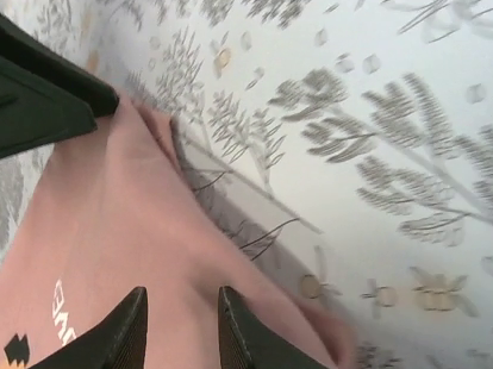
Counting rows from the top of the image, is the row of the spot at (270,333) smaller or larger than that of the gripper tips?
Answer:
Larger.
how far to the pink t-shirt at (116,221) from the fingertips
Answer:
Roughly 7.3 centimeters.
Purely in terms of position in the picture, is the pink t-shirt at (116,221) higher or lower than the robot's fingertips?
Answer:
Higher.
